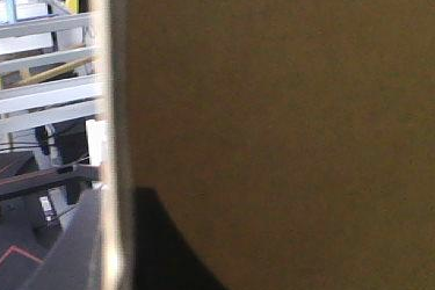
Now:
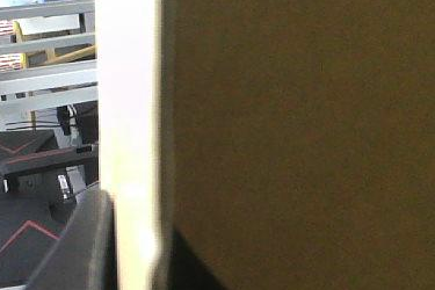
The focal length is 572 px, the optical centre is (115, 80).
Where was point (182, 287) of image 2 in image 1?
on the gripper
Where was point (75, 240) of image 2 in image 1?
on the gripper
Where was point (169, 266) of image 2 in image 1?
on the gripper
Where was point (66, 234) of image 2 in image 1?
on the gripper
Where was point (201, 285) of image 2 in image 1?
on the gripper
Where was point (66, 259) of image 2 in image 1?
on the gripper
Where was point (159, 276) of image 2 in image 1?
on the gripper
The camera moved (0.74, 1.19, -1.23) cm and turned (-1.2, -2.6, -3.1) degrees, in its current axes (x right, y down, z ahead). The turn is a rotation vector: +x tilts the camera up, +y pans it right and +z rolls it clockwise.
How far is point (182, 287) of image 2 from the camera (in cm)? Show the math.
Same point in image 1: it moves with the camera, so can't triangulate
Depth by eye ~ 8.0 cm
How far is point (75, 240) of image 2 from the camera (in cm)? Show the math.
Same point in image 1: it moves with the camera, so can't triangulate
Depth by eye ~ 9.4 cm
